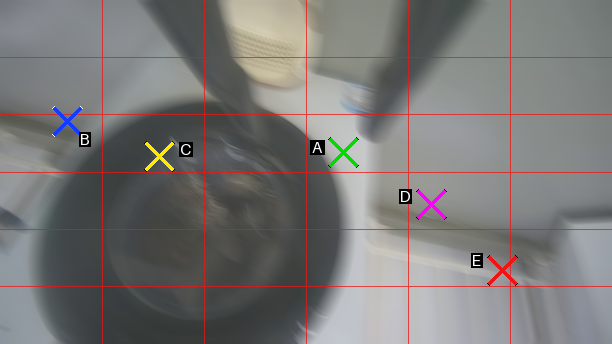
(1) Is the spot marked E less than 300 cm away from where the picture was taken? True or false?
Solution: true
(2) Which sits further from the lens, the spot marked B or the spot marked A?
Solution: the spot marked B
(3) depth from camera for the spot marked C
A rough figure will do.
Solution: 45 cm
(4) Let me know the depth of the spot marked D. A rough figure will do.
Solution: 124 cm
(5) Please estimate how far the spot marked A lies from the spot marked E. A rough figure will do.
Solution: 155 cm
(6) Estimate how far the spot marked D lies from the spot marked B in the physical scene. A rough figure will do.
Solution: 203 cm
